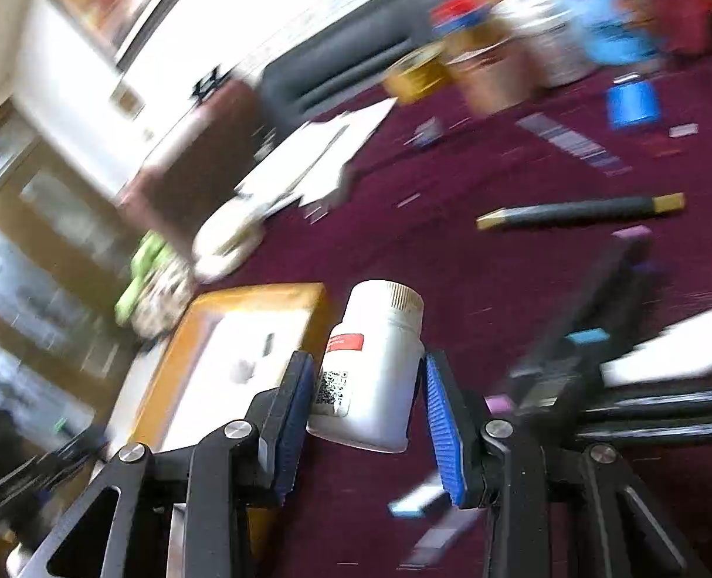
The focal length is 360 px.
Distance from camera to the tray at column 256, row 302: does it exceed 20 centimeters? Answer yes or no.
yes
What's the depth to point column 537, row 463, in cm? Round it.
6 centimeters
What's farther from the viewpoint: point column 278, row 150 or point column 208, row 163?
point column 208, row 163
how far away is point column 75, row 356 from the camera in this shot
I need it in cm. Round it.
230 centimeters
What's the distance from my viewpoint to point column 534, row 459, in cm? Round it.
7 centimeters
